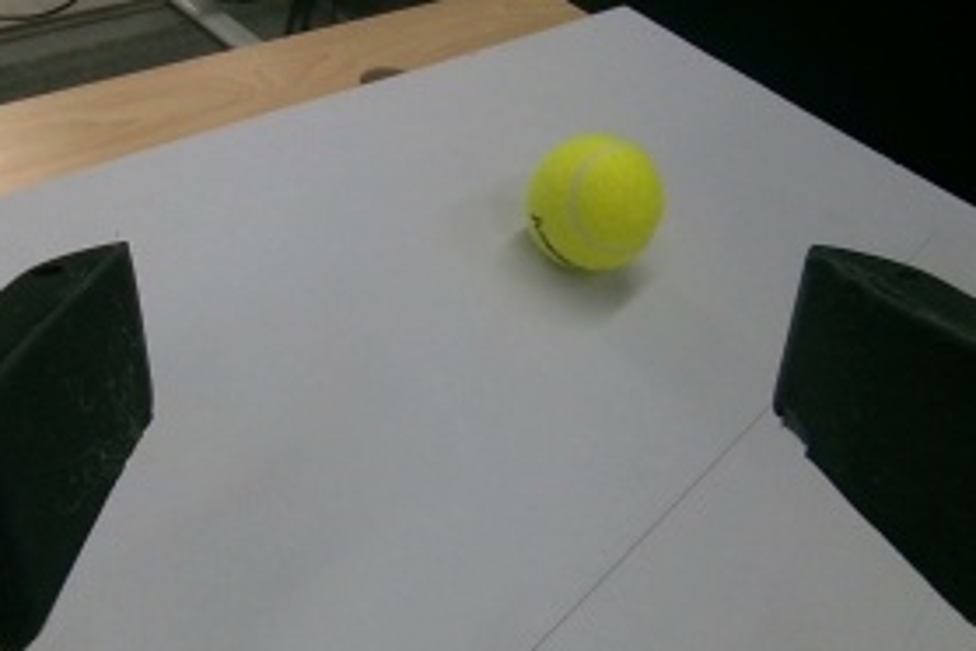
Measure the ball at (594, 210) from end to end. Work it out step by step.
Physical span ≈ 6.4 cm
Endpoints: (594, 134), (594, 271)
Apparent span = 271 - 134 = 137 px
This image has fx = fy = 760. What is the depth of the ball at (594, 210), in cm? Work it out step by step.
Distance = focal length * physical span / apparent span = 760 * 6.4 / 137 = 35.5 cm
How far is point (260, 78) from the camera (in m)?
0.50
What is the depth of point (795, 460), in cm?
33.3
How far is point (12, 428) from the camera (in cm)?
6.9
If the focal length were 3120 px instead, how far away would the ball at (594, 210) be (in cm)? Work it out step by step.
Distance = focal length * physical span / apparent span = 3120 * 6.4 / 137 = 145.8 cm
